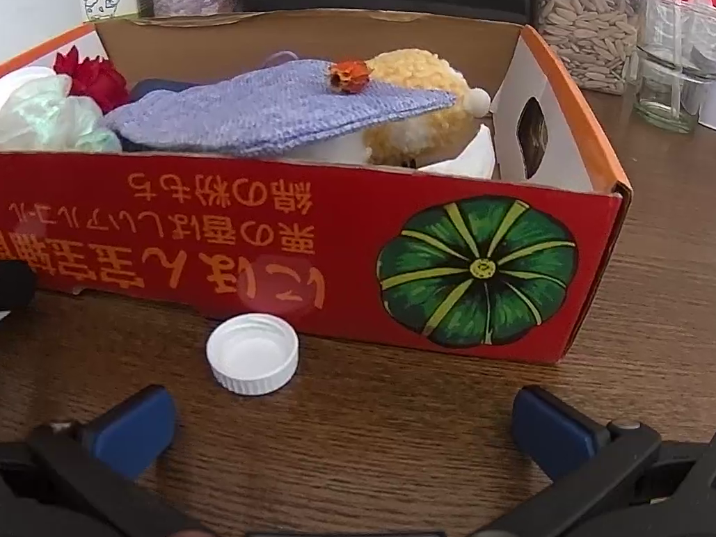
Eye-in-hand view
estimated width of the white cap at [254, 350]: 3.0 cm
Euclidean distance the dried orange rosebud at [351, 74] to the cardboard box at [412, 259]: 8.1 cm
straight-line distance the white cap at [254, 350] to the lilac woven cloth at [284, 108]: 7.9 cm
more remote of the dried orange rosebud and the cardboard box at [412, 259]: the dried orange rosebud
